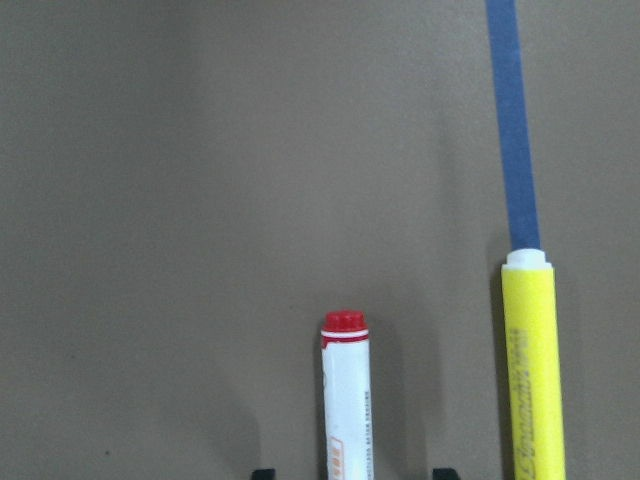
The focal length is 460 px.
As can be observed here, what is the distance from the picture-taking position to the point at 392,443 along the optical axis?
16.0 centimetres

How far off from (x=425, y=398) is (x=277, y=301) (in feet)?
0.199

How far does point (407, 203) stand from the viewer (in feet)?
0.525

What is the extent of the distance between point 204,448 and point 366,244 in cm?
9.1

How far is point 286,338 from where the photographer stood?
161 mm

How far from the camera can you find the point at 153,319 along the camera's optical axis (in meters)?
0.163

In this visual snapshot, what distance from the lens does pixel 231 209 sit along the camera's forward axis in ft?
0.533

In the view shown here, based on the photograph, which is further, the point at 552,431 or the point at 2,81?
the point at 2,81

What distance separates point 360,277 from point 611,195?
0.294 ft

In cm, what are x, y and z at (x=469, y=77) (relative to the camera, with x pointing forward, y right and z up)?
(16.0, 5.1, 5.7)

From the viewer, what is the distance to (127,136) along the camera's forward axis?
0.538 feet

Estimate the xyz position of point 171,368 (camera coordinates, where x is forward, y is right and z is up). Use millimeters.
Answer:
(163, -52, -44)

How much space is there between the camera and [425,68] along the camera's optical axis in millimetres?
160

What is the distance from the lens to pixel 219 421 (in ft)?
0.531

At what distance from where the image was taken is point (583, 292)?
6.20 inches

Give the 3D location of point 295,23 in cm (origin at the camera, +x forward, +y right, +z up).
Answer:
(16.2, -0.9, 7.6)

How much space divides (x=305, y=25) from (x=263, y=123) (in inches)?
1.46

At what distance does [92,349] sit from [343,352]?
9.0cm

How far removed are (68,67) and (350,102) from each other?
0.332ft
